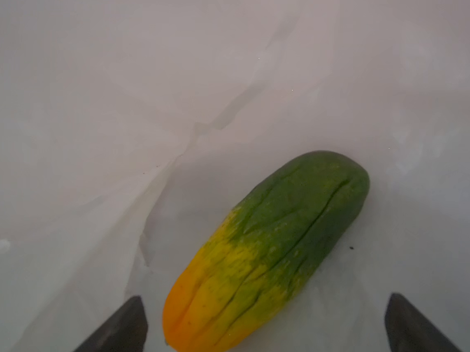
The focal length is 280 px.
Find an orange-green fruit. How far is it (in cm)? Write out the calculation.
Position in the image: (278, 233)
Edge pixels: (222, 223), (301, 287)
Size in pixels = √((301 − 222)² + (287 − 223)²) = 102 px
Physical size ≈ 5.0 cm
Distance = focal length × physical size / size in pixels = 280 × 5.0 / 102 = 13.7 cm
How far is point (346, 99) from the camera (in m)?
0.197
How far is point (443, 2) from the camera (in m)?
0.208
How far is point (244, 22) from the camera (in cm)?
29.2
